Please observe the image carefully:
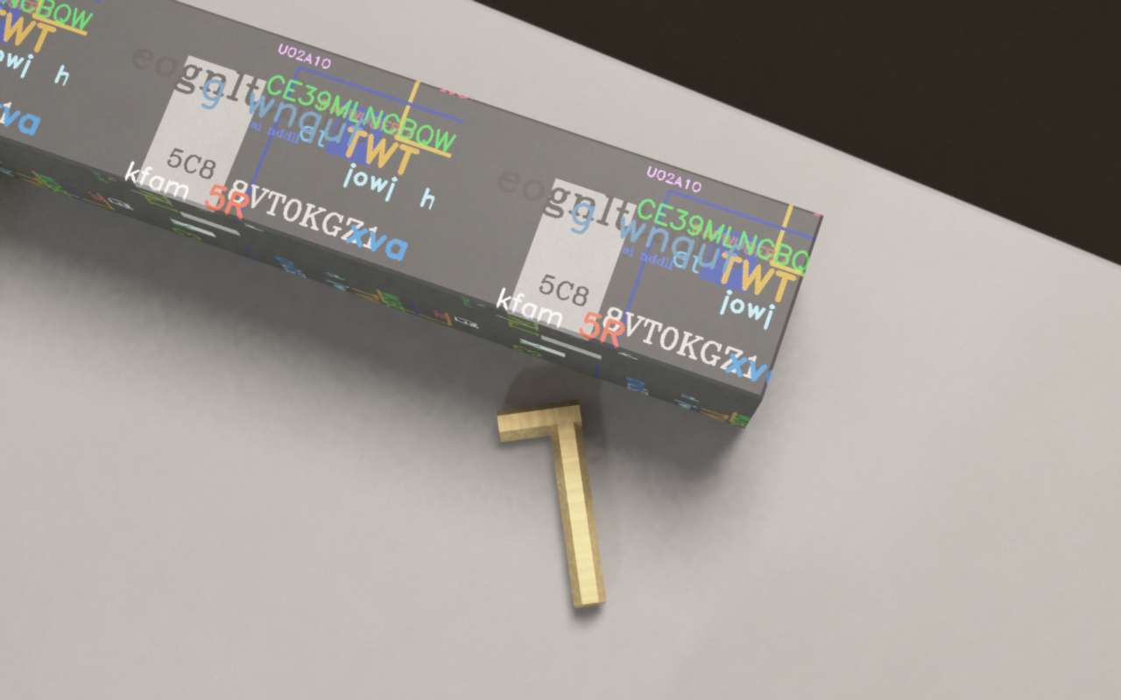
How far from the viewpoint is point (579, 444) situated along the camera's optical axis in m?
0.388

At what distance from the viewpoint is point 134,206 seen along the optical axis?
389 millimetres

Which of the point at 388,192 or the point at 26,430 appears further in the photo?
the point at 26,430

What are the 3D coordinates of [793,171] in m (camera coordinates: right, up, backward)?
(0.057, 0.043, -0.406)

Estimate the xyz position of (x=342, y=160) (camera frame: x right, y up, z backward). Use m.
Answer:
(-0.048, 0.041, -0.366)

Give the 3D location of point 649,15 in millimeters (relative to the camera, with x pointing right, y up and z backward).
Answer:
(59, 222, -1111)

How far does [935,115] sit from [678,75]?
20.3 centimetres

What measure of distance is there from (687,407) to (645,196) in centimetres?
5.6

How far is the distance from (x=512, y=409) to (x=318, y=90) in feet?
0.281

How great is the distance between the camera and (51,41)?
0.373 metres

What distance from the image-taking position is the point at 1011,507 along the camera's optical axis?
15.33 inches

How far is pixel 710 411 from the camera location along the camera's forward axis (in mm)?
387

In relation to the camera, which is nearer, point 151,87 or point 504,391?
point 151,87

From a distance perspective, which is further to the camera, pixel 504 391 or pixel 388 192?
pixel 504 391

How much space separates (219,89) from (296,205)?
32 millimetres

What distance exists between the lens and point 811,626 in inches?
15.13

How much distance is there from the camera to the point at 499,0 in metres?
1.199

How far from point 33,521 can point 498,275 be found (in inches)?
5.00

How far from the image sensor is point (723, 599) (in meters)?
0.386

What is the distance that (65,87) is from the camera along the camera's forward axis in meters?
0.370
